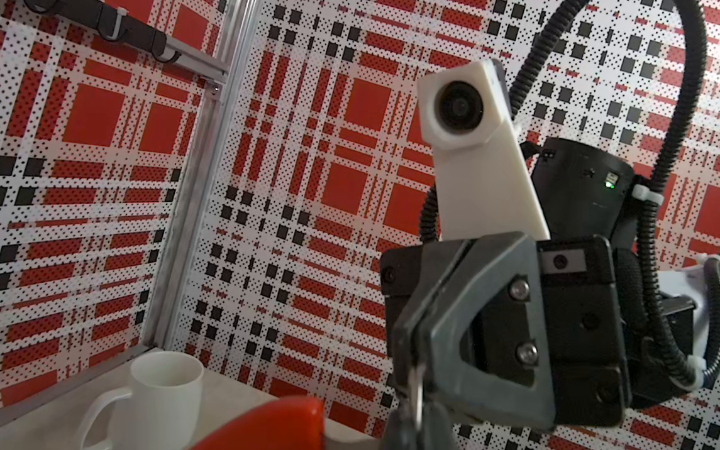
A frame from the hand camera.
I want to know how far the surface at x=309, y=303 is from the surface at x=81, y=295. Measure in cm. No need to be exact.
Looks like 33 cm.

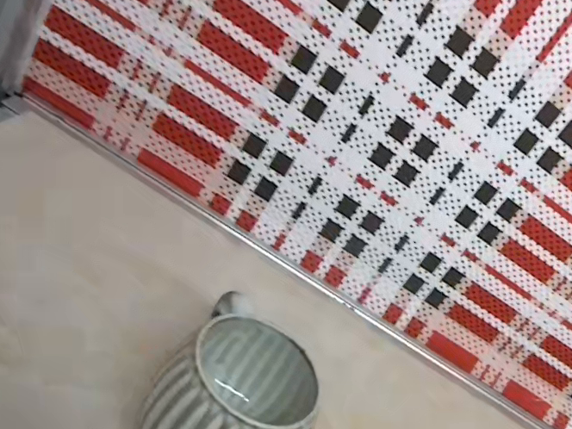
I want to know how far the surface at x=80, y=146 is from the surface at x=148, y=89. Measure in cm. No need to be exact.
Looks like 8 cm.

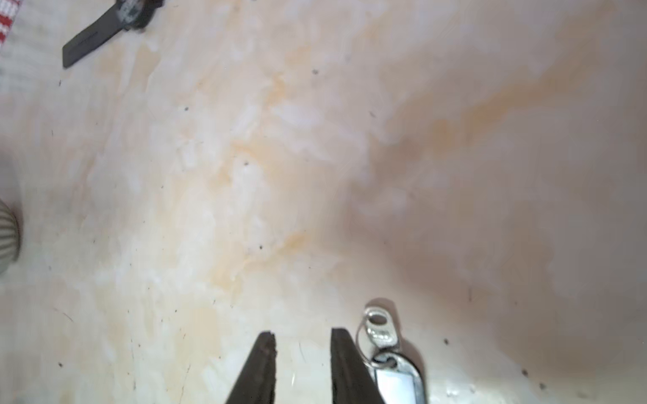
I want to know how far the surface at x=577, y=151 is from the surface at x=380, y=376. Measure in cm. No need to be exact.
Looks like 10 cm.

